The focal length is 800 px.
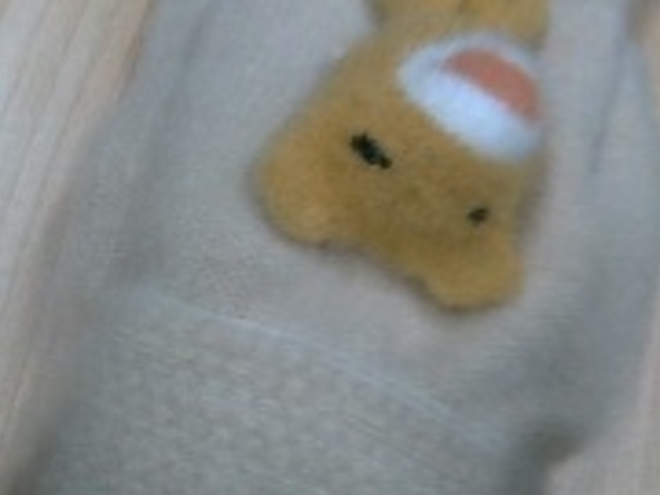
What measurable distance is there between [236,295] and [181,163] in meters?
0.022

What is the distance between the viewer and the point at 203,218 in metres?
0.108

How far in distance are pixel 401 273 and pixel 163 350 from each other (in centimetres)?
3.5

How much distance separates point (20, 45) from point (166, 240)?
78 mm

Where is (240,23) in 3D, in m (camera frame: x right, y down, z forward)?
(-0.015, -0.036, 0.133)

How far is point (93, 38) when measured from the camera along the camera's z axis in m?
0.165

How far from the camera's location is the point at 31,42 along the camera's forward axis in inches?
6.40

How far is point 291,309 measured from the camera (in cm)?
10.5

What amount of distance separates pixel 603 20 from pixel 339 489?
103 millimetres

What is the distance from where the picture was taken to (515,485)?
0.360 ft

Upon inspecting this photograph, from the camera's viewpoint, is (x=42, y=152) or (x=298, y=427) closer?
(x=298, y=427)

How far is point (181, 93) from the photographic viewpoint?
0.126m

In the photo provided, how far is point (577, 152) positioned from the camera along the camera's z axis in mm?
133

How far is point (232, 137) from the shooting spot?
0.116m

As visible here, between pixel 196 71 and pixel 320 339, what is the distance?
1.97 inches

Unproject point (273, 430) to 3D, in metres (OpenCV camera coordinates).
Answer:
(-0.007, 0.023, 0.099)

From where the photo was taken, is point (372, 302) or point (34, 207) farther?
point (34, 207)

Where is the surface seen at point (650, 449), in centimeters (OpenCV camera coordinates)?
(6.2, 3.9, 15.3)

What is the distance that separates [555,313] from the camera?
11.8 cm

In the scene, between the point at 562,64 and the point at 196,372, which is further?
the point at 562,64

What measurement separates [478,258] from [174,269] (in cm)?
4.3
